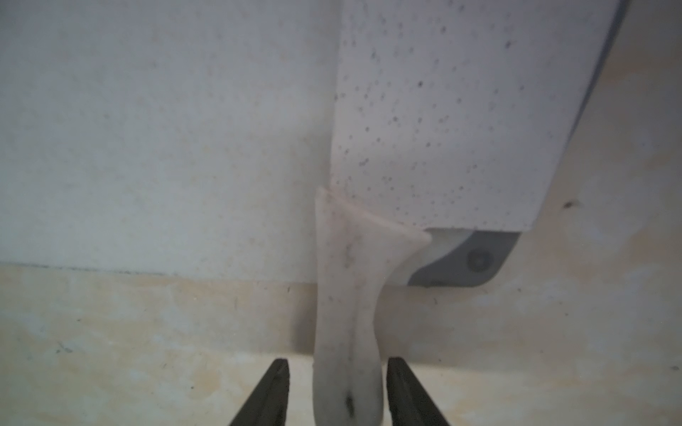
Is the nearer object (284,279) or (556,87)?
(556,87)

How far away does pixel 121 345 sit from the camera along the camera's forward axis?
0.11 meters

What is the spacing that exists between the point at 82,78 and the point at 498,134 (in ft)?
0.38

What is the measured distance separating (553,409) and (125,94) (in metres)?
0.19

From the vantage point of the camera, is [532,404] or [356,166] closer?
[356,166]

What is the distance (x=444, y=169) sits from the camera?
6.9cm

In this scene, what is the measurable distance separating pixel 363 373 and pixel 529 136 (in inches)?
3.34

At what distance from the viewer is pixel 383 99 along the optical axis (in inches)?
2.50

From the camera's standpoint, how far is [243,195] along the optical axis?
0.247ft

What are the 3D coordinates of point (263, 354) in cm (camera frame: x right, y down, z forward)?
(-3.2, 5.4, 10.3)

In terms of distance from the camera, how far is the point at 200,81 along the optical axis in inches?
2.54

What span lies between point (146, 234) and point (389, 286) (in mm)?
87

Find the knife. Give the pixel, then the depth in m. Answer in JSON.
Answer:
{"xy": [443, 110], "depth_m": 0.064}

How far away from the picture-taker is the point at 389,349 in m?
0.10

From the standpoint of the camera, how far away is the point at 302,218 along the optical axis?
0.254 feet

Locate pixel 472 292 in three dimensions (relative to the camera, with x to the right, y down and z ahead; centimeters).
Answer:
(5.0, 2.5, 8.8)

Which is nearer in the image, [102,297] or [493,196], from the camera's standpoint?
[493,196]

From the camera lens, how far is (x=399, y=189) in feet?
0.23
